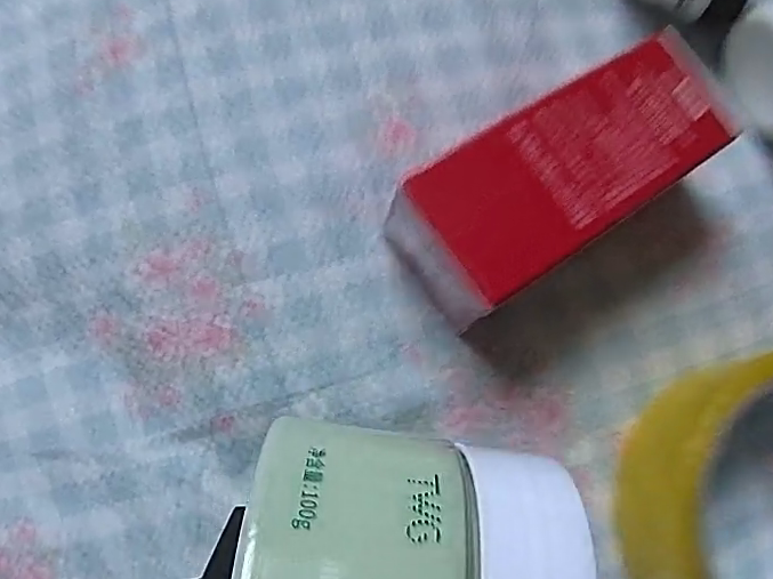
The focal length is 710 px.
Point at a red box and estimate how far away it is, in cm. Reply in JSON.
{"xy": [555, 175], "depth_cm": 18.2}
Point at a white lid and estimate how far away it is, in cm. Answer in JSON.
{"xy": [536, 556], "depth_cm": 8.6}
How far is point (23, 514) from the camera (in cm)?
18.8
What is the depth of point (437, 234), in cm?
17.6
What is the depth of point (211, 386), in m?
0.201
